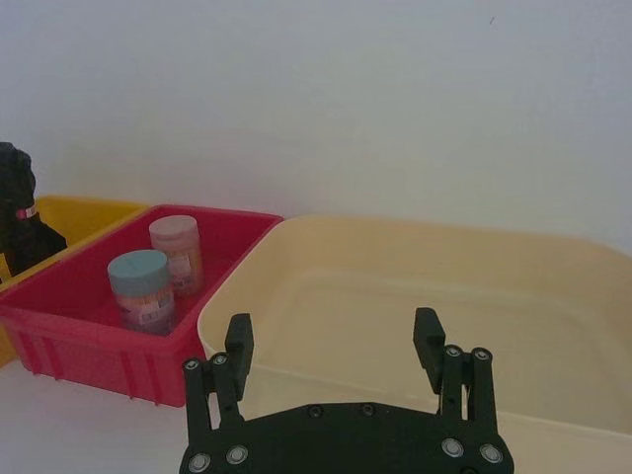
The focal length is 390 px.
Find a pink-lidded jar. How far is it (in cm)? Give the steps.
Pixel: (174, 234)
Edges: (170, 215), (186, 296)
Apparent size = √((186 − 170)² + (296 − 215)²) = 83 px
Physical size ≈ 9.0 cm
Distance = focal length × physical size ÷ apparent size = 390 × 9.0 ÷ 83 = 42.3 cm
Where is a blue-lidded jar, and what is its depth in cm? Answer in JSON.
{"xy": [139, 272], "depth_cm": 32.6}
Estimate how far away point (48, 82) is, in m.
0.489
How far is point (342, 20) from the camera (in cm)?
37.6
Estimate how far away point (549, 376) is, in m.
0.334
